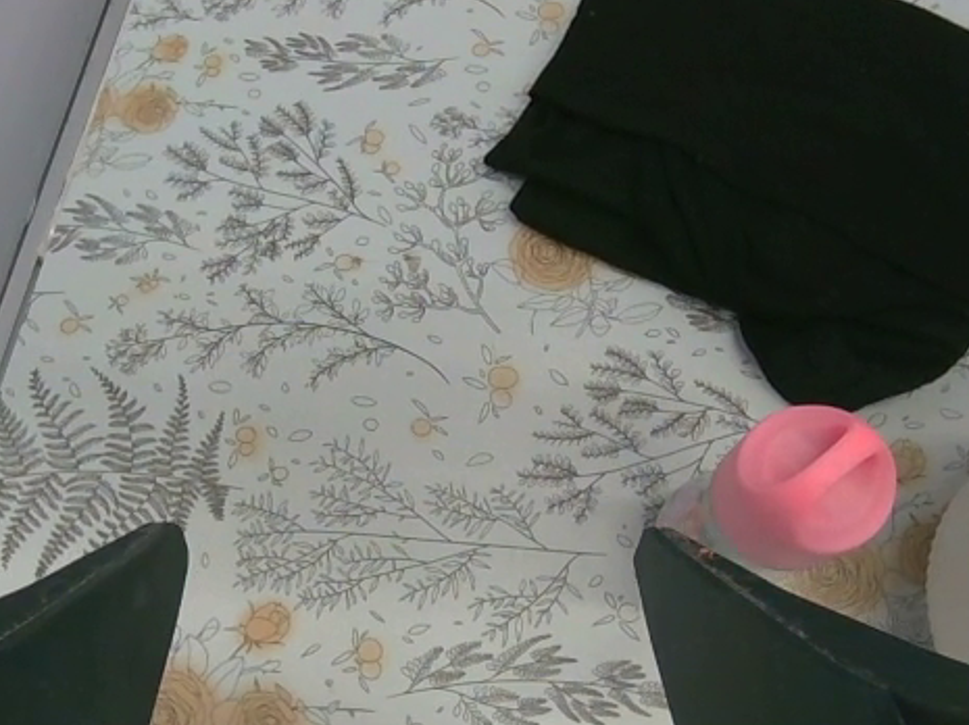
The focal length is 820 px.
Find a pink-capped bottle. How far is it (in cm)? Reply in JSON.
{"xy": [801, 492], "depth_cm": 20.9}
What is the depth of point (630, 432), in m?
0.352
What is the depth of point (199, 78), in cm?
42.2
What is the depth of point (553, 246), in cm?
37.9
